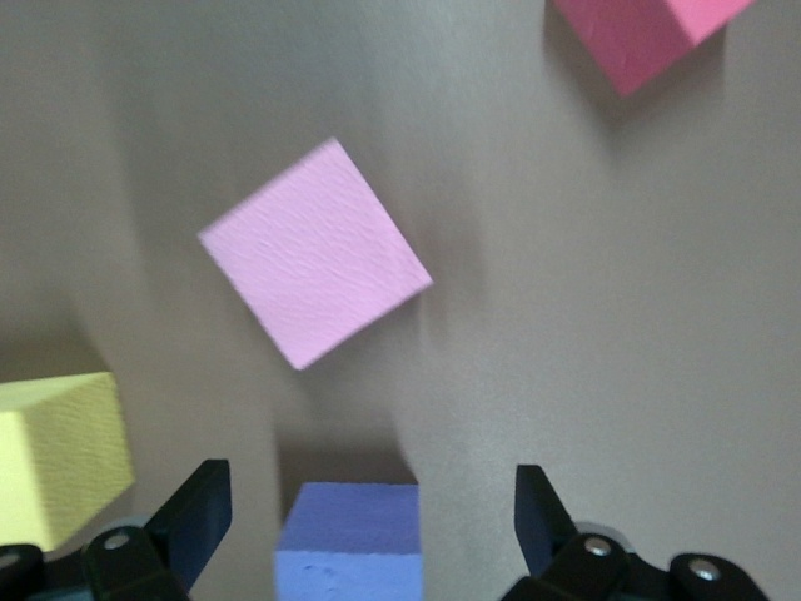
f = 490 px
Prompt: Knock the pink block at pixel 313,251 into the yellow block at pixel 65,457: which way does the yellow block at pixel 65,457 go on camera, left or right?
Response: left

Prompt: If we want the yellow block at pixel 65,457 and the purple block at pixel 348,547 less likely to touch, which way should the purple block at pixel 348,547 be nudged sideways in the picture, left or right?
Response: right

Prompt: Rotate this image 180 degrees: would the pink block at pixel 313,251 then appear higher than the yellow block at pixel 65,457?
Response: no

